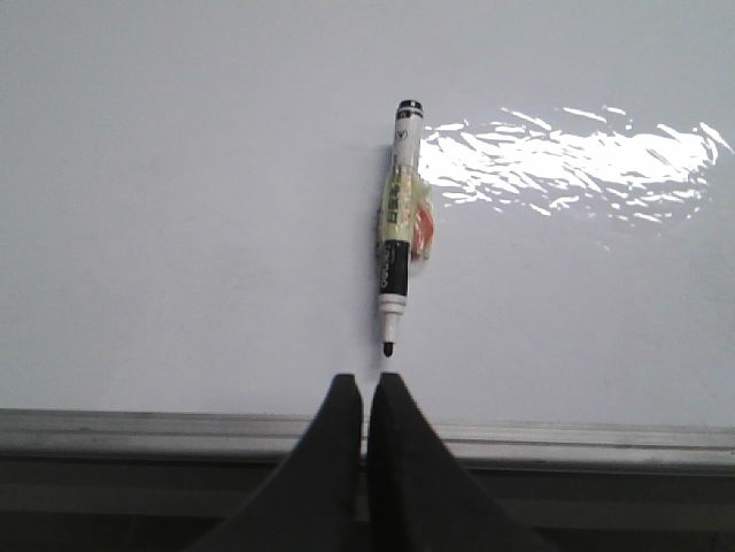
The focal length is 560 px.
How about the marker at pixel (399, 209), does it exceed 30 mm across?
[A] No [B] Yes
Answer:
A
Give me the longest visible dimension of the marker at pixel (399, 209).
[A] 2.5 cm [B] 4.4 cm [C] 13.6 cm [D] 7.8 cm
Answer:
C
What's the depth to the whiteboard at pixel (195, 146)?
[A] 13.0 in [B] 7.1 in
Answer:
A
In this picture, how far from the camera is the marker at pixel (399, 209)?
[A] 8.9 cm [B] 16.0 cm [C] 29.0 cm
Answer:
C
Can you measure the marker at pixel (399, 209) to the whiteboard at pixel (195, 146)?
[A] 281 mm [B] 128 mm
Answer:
B
